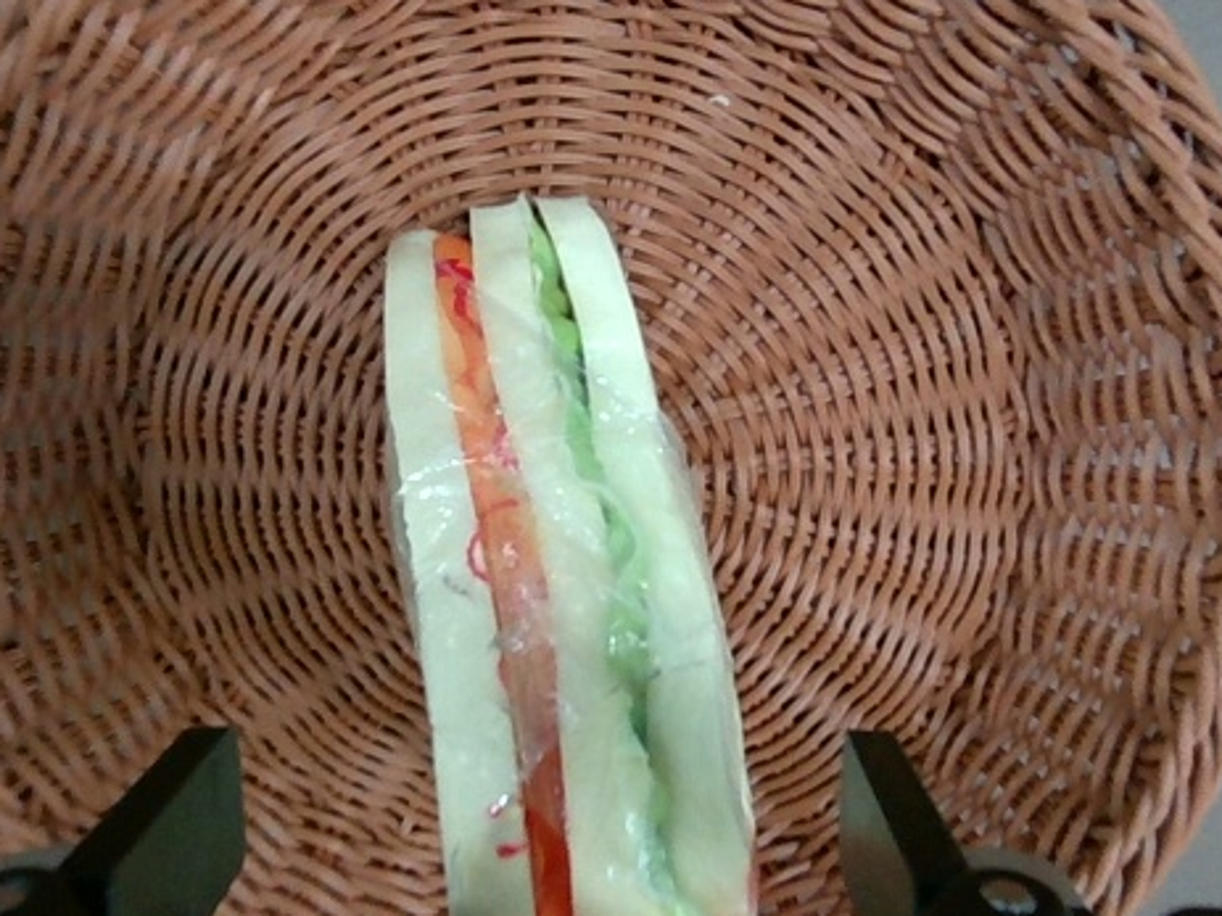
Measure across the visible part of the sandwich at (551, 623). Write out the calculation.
True size ≈ 5.0 cm
Opposite edges: (419, 643), (717, 600)
Apparent size = sqrt((717 - 419)^2 + (643 - 600)^2) = 301 px
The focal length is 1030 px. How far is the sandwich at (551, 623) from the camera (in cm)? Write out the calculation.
Depth = focal length * true size / apparent size = 1030 * 5.0 / 301 = 17.1 cm
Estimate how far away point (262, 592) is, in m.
0.253
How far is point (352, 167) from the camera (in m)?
0.234
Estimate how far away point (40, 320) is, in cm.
22.4
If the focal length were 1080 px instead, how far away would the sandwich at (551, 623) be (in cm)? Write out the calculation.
Depth = focal length * true size / apparent size = 1080 * 5.0 / 301 = 17.9 cm
